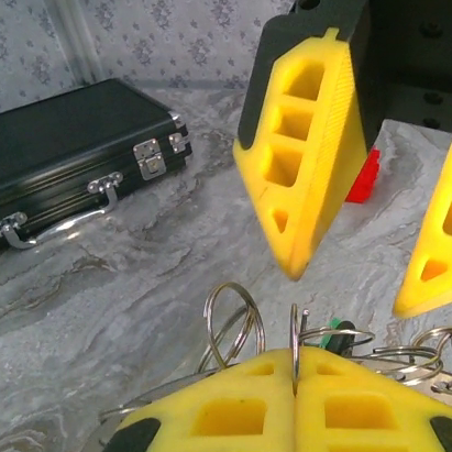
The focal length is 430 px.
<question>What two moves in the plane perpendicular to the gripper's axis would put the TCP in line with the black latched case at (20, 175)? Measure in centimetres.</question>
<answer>left by 24.7 centimeters and down by 6.6 centimeters</answer>
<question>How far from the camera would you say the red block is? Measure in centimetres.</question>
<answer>around 41.3 centimeters</answer>
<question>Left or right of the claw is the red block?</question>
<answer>right</answer>
